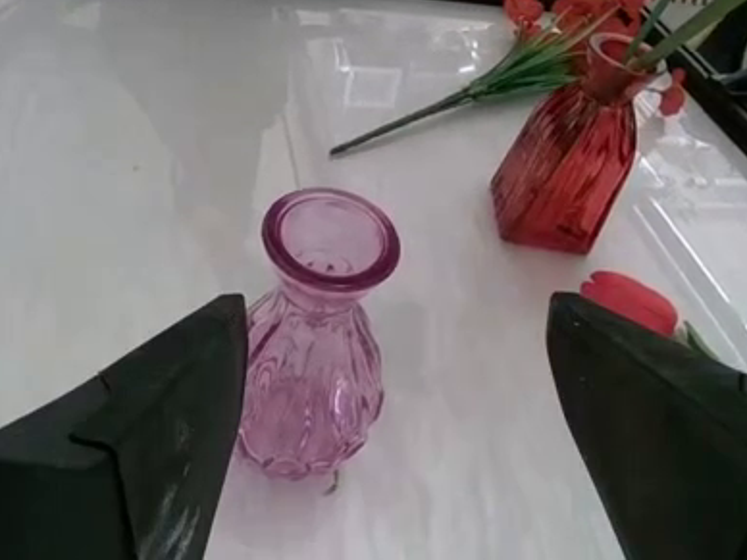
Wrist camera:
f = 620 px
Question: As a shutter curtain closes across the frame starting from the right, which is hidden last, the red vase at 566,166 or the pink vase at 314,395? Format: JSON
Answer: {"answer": "the pink vase"}

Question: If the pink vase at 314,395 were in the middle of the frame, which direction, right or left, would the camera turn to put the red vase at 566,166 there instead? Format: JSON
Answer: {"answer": "right"}

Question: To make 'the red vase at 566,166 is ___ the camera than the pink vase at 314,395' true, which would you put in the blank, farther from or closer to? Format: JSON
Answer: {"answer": "farther from"}

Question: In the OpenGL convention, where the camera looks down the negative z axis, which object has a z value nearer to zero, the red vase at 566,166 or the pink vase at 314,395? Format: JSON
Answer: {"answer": "the pink vase"}

